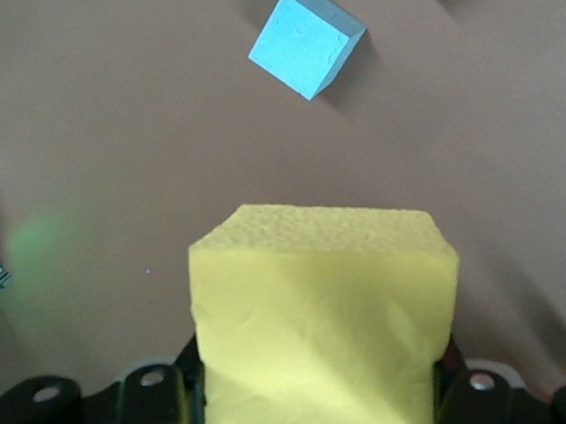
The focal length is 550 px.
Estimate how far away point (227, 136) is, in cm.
52.2
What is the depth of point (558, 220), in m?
0.480
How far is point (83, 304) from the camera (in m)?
0.630
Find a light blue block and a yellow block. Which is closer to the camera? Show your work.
Light blue block: pixel (310, 36), depth ≈ 41.1 cm
Yellow block: pixel (322, 307), depth ≈ 12.4 cm
Depths: 12.4 < 41.1
Closer: yellow block
